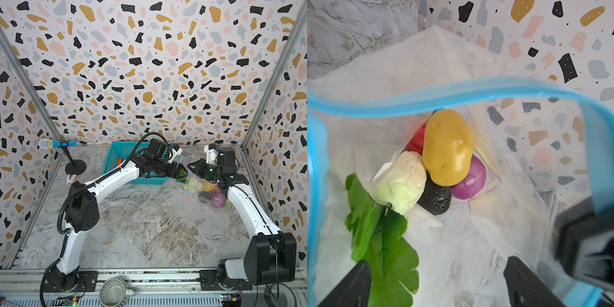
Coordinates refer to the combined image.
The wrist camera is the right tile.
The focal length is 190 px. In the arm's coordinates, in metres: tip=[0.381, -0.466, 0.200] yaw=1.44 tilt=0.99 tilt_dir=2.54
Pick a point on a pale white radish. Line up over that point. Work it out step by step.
Pale white radish: pixel (402, 181)
Where the gripper would land: (388, 262)
Offset right in the image ≈ 0.022 m
Offset up in the image ≈ 0.070 m
Image right, in the arm's axes = (cos(yaw), sin(yaw)) = (cos(1.44), sin(1.44)) = (0.130, 0.991)
Image up, in the arm's axes = (-sin(yaw), cos(yaw)) = (-0.991, 0.130)
Move = offset right * image right + offset up * image up = 0.022 * (0.130, 0.991) + 0.070 * (-0.991, 0.130) = (-0.067, 0.031) m
Goal = tip + move = (0.381, -0.466) + (-0.067, 0.031) = (0.314, -0.435) m
Distance to move = sqrt((-0.067)^2 + 0.031^2) = 0.074 m
Lined up before the move (within 0.02 m)? 0.074 >= 0.02, so no
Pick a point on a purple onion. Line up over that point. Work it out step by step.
Purple onion: pixel (471, 178)
Where the gripper would land: (388, 262)
Offset right in the image ≈ 0.135 m
Offset up in the image ≈ 0.093 m
Image right, in the arm's axes = (cos(yaw), sin(yaw)) = (cos(1.44), sin(1.44)) = (0.130, 0.991)
Image up, in the arm's axes = (-sin(yaw), cos(yaw)) = (-0.991, 0.130)
Move = offset right * image right + offset up * image up = 0.135 * (0.130, 0.991) + 0.093 * (-0.991, 0.130) = (-0.075, 0.146) m
Goal = tip + move = (0.381, -0.466) + (-0.075, 0.146) = (0.306, -0.320) m
Distance to move = sqrt((-0.075)^2 + 0.146^2) = 0.164 m
Lined up before the move (within 0.02 m)? 0.164 >= 0.02, so no
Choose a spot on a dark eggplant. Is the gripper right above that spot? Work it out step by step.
Dark eggplant: pixel (435, 198)
Where the gripper would land: (388, 262)
Offset right in the image ≈ 0.090 m
Offset up in the image ≈ 0.066 m
Image right, in the arm's axes = (cos(yaw), sin(yaw)) = (cos(1.44), sin(1.44)) = (0.130, 0.991)
Image up, in the arm's axes = (-sin(yaw), cos(yaw)) = (-0.991, 0.130)
Move = offset right * image right + offset up * image up = 0.090 * (0.130, 0.991) + 0.066 * (-0.991, 0.130) = (-0.054, 0.098) m
Goal = tip + move = (0.381, -0.466) + (-0.054, 0.098) = (0.327, -0.368) m
Distance to move = sqrt((-0.054)^2 + 0.098^2) = 0.112 m
Lined up (within 0.02 m)? 0.112 >= 0.02, so no
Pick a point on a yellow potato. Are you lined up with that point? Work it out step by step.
Yellow potato: pixel (447, 147)
Where the gripper would land: (388, 262)
Offset right in the image ≈ 0.066 m
Offset up in the image ≈ 0.113 m
Image right, in the arm's axes = (cos(yaw), sin(yaw)) = (cos(1.44), sin(1.44)) = (0.130, 0.991)
Image up, in the arm's axes = (-sin(yaw), cos(yaw)) = (-0.991, 0.130)
Move = offset right * image right + offset up * image up = 0.066 * (0.130, 0.991) + 0.113 * (-0.991, 0.130) = (-0.103, 0.080) m
Goal = tip + move = (0.381, -0.466) + (-0.103, 0.080) = (0.278, -0.386) m
Distance to move = sqrt((-0.103)^2 + 0.080^2) = 0.130 m
Lined up (within 0.02 m)? 0.130 >= 0.02, so no
